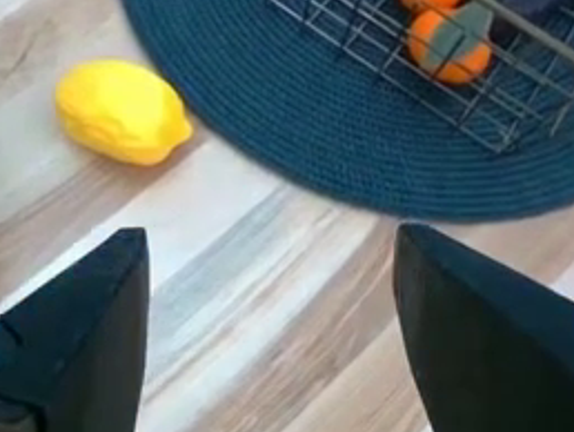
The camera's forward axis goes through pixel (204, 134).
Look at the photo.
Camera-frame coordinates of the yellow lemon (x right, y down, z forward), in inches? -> (-1.6, -0.5, 13.7)
